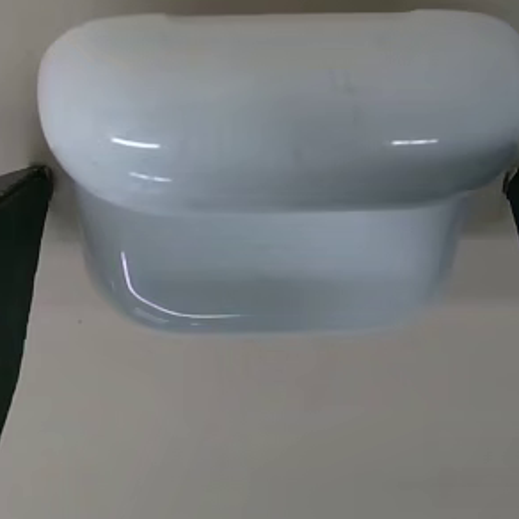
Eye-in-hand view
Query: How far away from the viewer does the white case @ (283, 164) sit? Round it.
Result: 7 centimetres
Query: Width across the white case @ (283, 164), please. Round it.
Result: 5 centimetres
